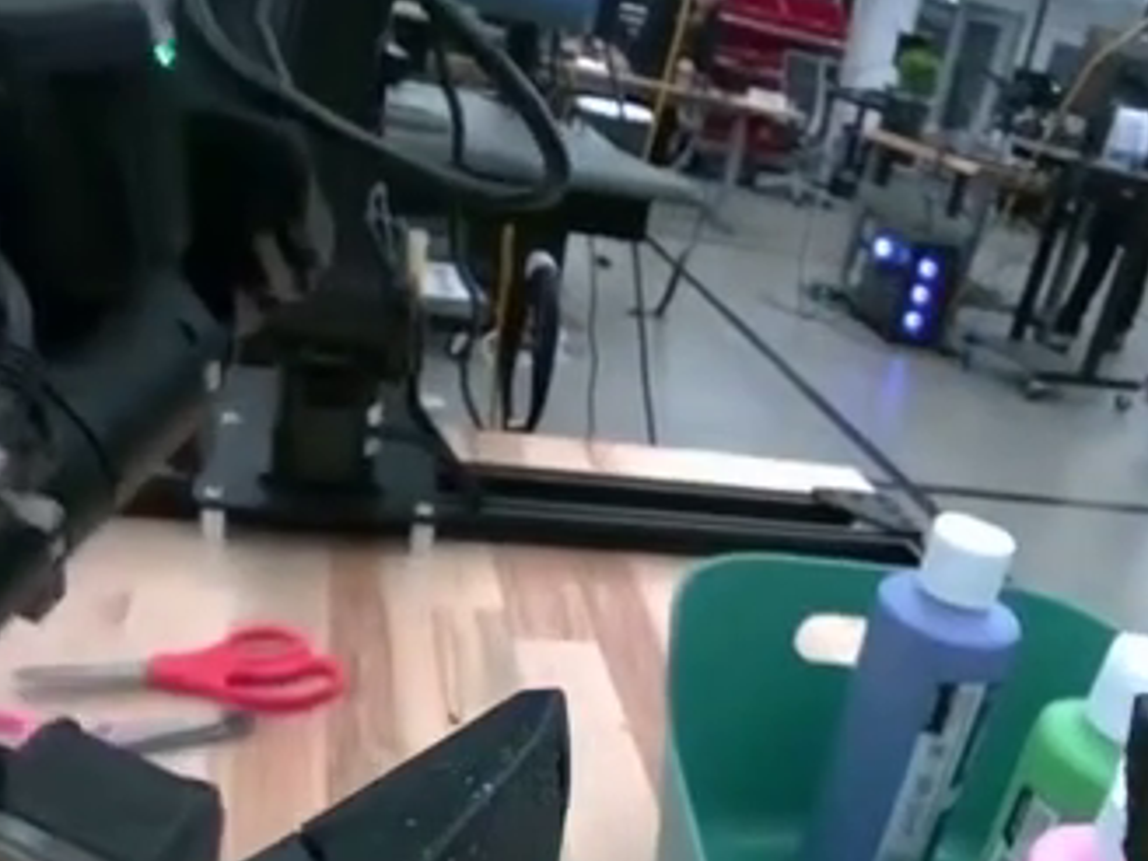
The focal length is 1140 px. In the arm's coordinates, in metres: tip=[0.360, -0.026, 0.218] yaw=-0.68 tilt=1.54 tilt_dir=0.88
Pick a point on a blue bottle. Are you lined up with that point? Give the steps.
Blue bottle: at (932, 663)
Where the gripper would land if it went straight down: below the image
Gap right in the image ≈ 0.079 m
Gap up in the image ≈ 0.230 m
Image right, in the arm's axes = (cos(yaw), sin(yaw)) = (cos(-0.68), sin(-0.68)) = (0.778, -0.629)
Image up, in the arm's axes = (-sin(yaw), cos(yaw)) = (0.629, 0.778)
Move = gap right · image right + gap up · image up = 0.079 · (0.778, -0.629) + 0.230 · (0.629, 0.778) = (0.206, 0.129) m
Target = tip + move = (0.360, -0.026) + (0.206, 0.129) = (0.566, 0.103) m
Length of the move = √(0.206² + 0.129²) = 0.243 m
Lined up (within 0.02 m)? 0.243 ≥ 0.02, so no
